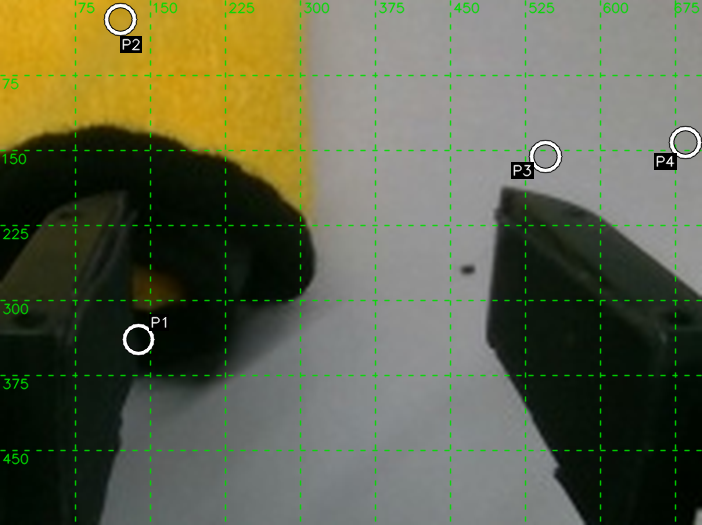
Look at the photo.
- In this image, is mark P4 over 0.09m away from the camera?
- yes
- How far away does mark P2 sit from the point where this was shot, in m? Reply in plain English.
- Relative to the camera, mark P2 sits at a depth of 0.136m.
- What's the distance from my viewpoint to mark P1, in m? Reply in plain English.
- In camera coordinates, mark P1 has a depth of 0.130m.
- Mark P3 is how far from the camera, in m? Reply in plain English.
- The camera sees mark P3 at a depth of 0.175m.
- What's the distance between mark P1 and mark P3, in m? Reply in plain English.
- Taking depth into account, mark P1 and mark P3 are 0.096m apart.
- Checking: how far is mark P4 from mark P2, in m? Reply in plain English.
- Going straight from mark P4 to mark P2 covers 0.128m.
